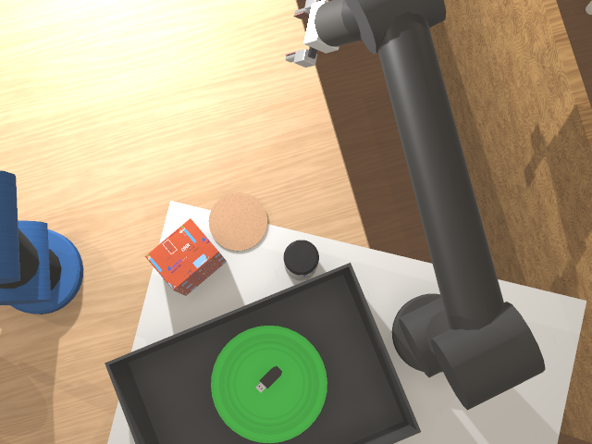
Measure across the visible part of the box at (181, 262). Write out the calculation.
Real span ≈ 8.5 cm
Opposite edges: (163, 278), (208, 240)
Apparent span = √((208 − 163)² + (278 − 240)²) = 59 px
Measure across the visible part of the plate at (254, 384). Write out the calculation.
Real span ≈ 18.1 cm
Opposite edges: (211, 384), (326, 384)
Apparent span = 326 − 211 = 115 px
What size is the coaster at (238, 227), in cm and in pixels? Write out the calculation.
Real span ≈ 9.3 cm
Opposite edges: (238, 192), (238, 250)
Apparent span = 250 − 192 = 58 px
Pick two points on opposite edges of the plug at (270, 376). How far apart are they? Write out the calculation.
Real span ≈ 4.7 cm
Opposite edges: (258, 389), (279, 368)
Apparent span = √((279 − 258)² + (389 − 368)²) = 30 px
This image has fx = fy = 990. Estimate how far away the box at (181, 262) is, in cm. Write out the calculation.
Distance = focal length × real span ÷ apparent span = 990 × 8.5 ÷ 59 = 142.6 cm
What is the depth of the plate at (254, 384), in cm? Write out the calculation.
Distance = focal length × real span ÷ apparent span = 990 × 18.1 ÷ 115 = 155.8 cm
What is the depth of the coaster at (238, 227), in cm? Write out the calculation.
Distance = focal length × real span ÷ apparent span = 990 × 9.3 ÷ 58 = 158.7 cm
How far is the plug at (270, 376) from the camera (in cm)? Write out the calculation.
Distance = focal length × real span ÷ apparent span = 990 × 4.7 ÷ 30 = 155.1 cm
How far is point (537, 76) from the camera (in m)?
1.630
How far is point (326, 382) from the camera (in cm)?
155.6
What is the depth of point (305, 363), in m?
1.571
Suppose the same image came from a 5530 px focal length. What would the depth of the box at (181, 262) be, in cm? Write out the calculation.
Distance = focal length × real span ÷ apparent span = 5530 × 8.5 ÷ 59 = 796.7 cm
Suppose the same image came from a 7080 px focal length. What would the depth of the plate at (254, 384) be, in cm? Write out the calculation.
Distance = focal length × real span ÷ apparent span = 7080 × 18.1 ÷ 115 = 1114.3 cm
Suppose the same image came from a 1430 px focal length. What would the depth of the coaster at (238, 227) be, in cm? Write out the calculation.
Distance = focal length × real span ÷ apparent span = 1430 × 9.3 ÷ 58 = 229.3 cm
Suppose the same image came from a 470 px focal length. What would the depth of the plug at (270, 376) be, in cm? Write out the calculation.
Distance = focal length × real span ÷ apparent span = 470 × 4.7 ÷ 30 = 73.6 cm
